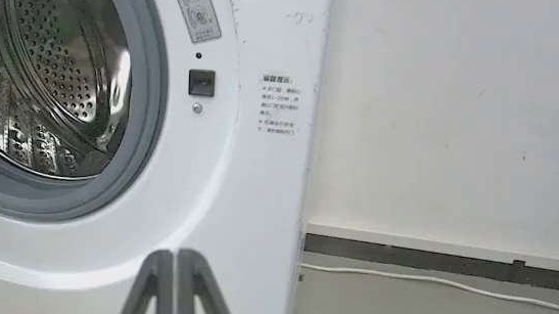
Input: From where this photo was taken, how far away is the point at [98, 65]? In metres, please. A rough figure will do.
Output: The depth is 0.81 metres.
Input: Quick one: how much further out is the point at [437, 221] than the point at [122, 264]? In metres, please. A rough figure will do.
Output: The point at [437, 221] is farther by 0.50 metres.
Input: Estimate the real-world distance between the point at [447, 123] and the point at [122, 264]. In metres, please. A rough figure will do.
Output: roughly 0.64 metres
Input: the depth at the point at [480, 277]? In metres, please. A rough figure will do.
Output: Depth: 1.03 metres.
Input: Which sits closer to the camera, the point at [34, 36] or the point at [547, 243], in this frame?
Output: The nearer one is the point at [34, 36].
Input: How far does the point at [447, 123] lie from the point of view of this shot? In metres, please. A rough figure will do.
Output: 0.94 metres or so.
